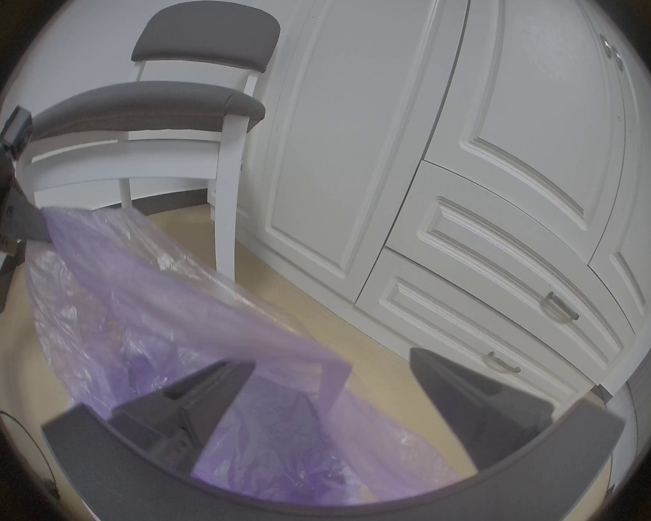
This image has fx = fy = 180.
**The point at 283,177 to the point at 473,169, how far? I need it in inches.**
I get 17.2 in.

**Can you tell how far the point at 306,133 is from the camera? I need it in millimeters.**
About 384 mm.

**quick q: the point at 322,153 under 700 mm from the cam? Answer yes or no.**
yes

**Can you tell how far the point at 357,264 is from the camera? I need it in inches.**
Close to 16.7 in.

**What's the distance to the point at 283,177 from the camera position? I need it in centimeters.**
It's 46.5 cm away.

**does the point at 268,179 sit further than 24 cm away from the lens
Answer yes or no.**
yes

